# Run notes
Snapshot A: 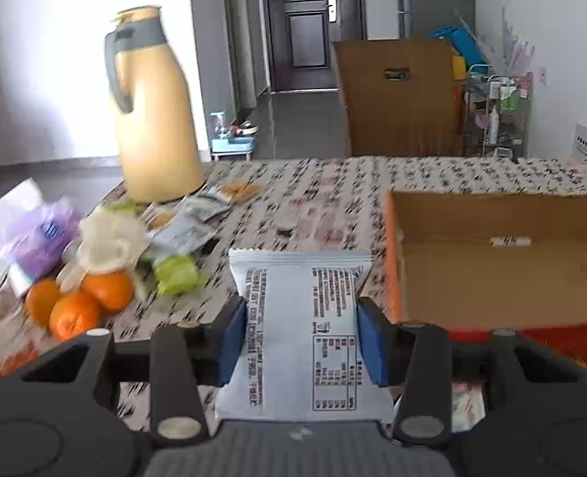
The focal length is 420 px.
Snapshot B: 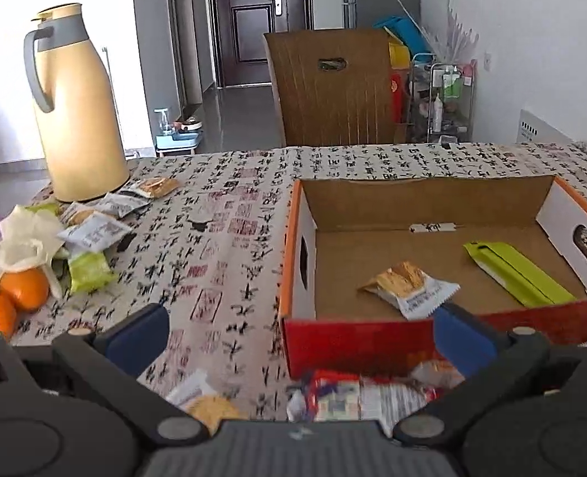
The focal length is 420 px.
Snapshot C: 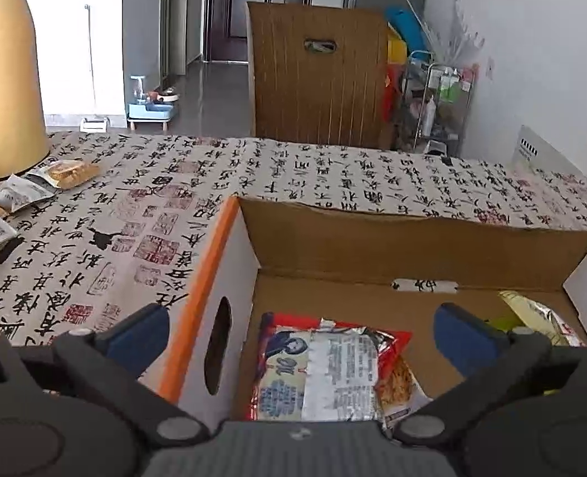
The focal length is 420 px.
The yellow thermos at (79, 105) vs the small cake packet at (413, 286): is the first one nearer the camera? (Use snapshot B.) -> No.
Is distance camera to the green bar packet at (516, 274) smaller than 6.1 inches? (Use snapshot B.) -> No.
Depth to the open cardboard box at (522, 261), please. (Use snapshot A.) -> 16.9 inches.
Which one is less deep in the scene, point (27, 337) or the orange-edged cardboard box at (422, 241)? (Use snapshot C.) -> Point (27, 337).
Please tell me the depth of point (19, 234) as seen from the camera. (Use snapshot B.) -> 15.7 inches.
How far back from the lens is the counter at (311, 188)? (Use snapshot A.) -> 25.3 inches.
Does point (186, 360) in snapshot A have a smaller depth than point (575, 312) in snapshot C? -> Yes.
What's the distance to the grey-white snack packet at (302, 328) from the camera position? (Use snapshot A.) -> 5.2 inches.
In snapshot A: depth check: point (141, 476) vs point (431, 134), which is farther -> Point (431, 134).
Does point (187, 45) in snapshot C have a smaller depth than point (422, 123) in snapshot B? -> No.
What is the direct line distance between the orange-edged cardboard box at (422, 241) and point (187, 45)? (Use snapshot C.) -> 152.1 inches.
